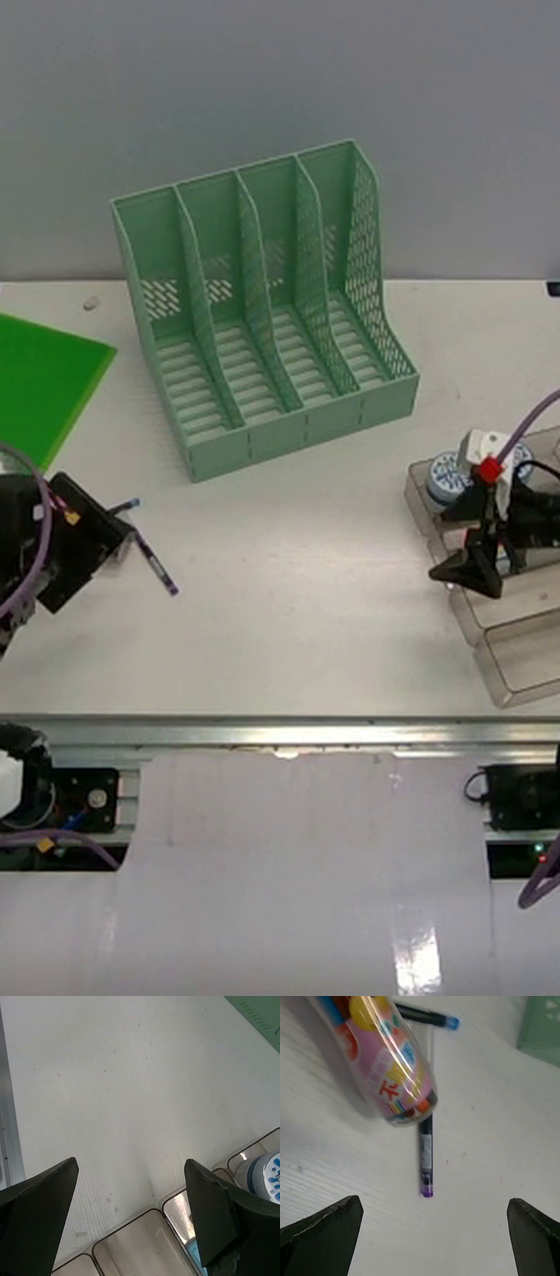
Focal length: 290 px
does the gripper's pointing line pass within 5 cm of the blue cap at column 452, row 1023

Yes.

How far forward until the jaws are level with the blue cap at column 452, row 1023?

15.0 cm.

